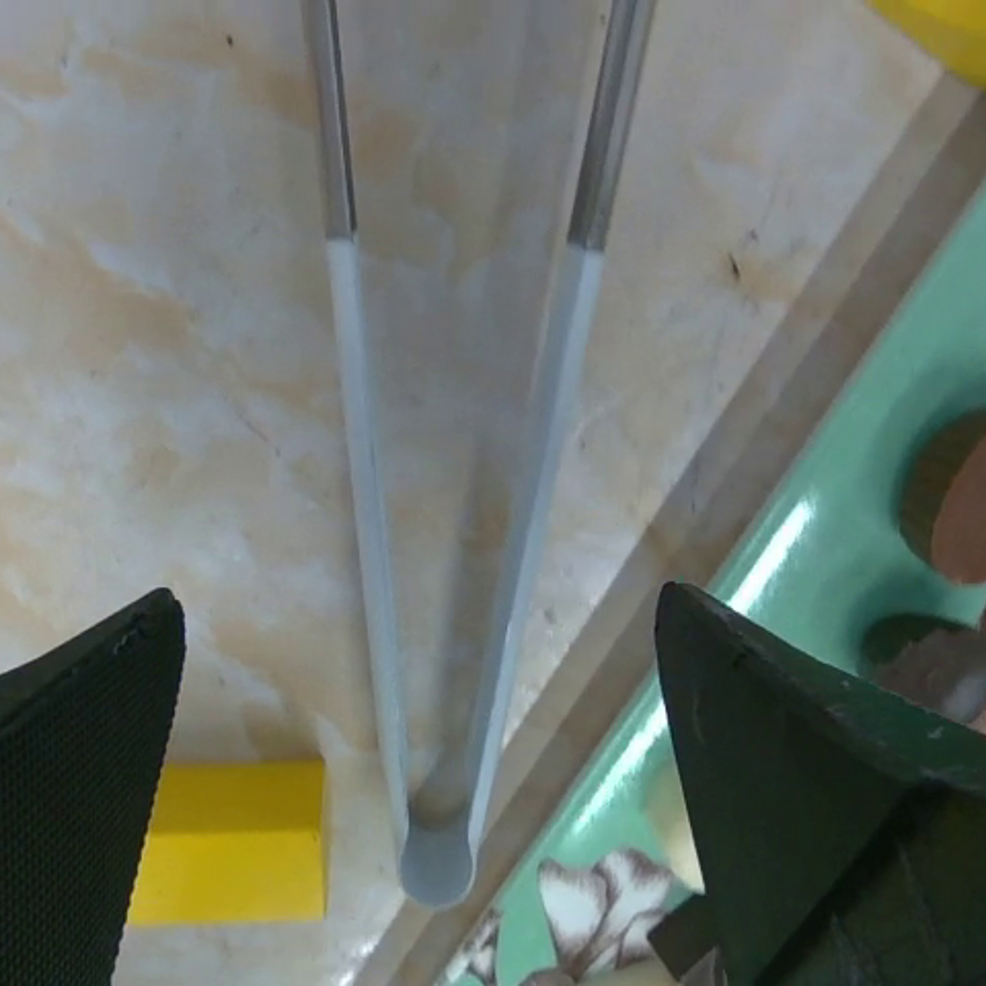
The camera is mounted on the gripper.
**If you were moving the yellow block near (235, 843) instead, would you move it left or right, as the camera sees it, to put it dead centre?**
right

**To protect a centred gripper from the yellow block near (235, 843), on which side should a bumper pad go, right or left?**
left

